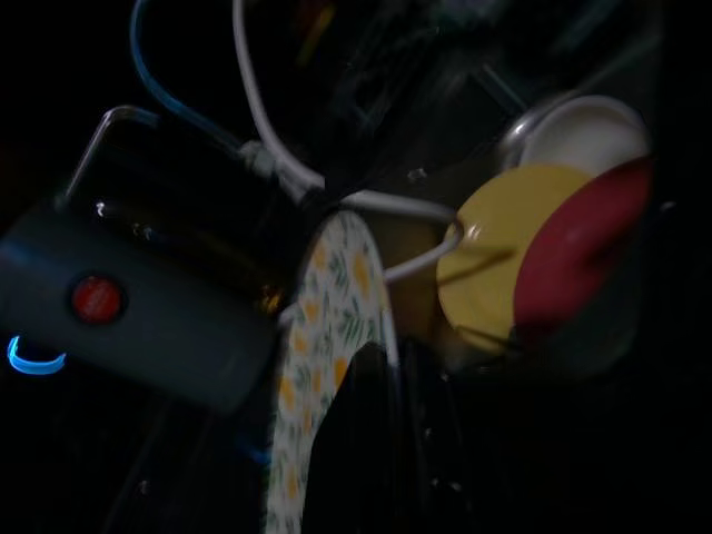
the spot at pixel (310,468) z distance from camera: 3 inches
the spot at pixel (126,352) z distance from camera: 17 inches
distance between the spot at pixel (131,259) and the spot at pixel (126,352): 4 inches
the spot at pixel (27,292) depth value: 16 inches
